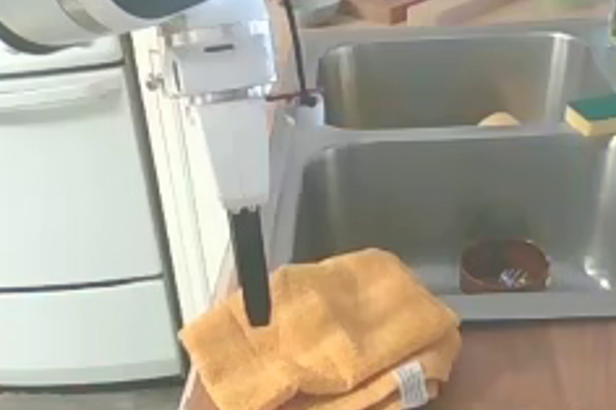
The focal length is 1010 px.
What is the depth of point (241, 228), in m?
0.751
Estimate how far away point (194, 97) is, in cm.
70.3
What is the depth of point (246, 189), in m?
0.704
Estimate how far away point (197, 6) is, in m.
0.699
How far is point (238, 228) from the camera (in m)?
0.750
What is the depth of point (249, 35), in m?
0.739
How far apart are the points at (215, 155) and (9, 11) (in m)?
0.183
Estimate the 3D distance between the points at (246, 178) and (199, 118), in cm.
5.2
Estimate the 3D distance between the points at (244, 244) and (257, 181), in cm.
6.7
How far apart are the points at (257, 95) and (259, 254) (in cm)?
12.1
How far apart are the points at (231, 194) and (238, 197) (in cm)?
0.6
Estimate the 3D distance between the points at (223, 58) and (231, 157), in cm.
7.3
